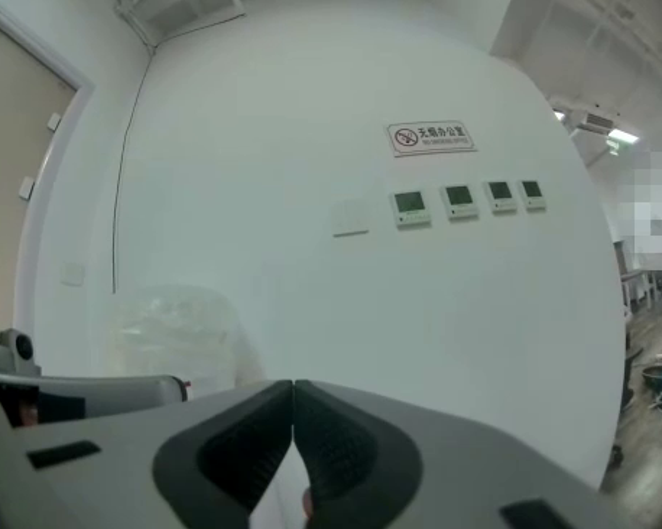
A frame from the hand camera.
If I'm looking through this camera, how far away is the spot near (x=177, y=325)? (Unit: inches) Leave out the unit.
10.7
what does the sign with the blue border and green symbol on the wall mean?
symbol's red, not green; it means no smoking
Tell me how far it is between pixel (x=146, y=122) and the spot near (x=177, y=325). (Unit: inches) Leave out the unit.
42.4
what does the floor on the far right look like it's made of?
It looks like wood or wood-effect planks.
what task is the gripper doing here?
not clear, gripper's just facing a wall
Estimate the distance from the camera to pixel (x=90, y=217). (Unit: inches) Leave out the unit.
22.7
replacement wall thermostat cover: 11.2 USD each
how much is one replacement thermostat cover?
A replacement cover costs 11.2 USD.
